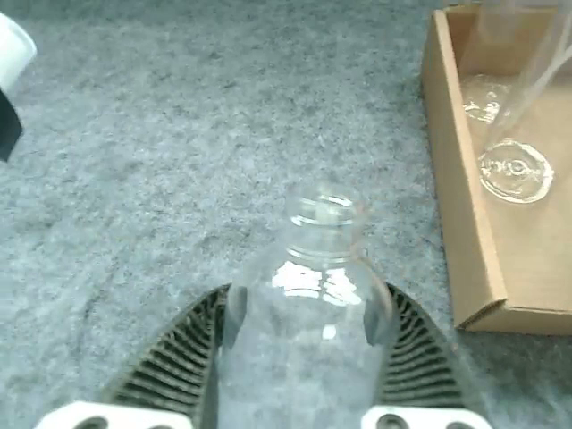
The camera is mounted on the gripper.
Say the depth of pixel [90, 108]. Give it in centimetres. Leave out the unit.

23.8

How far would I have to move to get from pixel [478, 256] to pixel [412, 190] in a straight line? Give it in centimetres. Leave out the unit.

6.4

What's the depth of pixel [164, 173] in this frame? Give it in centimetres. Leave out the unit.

21.5

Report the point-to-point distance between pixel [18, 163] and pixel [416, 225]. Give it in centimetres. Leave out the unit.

21.5

